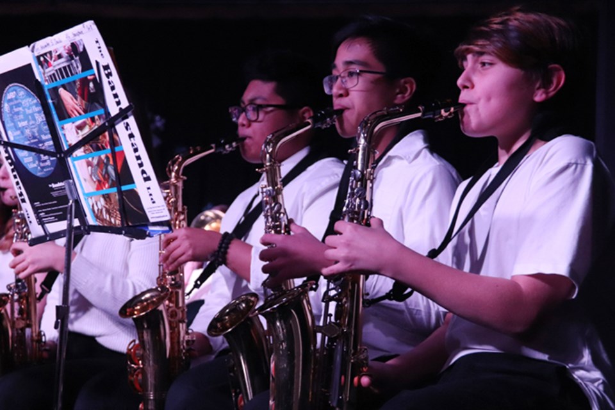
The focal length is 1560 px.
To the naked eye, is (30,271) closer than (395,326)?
No

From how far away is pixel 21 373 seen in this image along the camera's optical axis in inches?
248

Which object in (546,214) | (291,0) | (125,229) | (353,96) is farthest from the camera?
(291,0)

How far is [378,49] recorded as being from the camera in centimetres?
610

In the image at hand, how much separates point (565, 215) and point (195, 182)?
564 cm

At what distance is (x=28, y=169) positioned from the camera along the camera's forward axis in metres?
5.58

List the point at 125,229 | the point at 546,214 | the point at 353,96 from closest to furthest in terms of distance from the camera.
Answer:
the point at 546,214, the point at 125,229, the point at 353,96

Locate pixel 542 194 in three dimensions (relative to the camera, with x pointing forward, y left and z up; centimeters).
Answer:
(405, -61, 3)

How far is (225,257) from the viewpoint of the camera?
6059 millimetres

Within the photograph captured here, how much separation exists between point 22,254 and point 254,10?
105 inches

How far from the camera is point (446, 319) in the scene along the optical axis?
16.5 feet

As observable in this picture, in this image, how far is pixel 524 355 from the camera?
4020 mm

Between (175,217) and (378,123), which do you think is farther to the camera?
(175,217)

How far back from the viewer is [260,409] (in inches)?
186

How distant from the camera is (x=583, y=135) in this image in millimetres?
7102

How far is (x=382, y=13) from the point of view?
8172 millimetres

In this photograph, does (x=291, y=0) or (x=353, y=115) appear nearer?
(x=353, y=115)

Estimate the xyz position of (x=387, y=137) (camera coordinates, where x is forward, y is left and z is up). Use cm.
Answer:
(609, -31, 26)

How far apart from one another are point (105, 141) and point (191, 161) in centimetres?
235

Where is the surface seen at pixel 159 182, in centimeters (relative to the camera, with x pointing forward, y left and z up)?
(490, 47, 7)

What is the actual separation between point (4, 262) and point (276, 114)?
1959 mm

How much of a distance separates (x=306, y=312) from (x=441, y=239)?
680 millimetres

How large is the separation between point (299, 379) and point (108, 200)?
981 millimetres
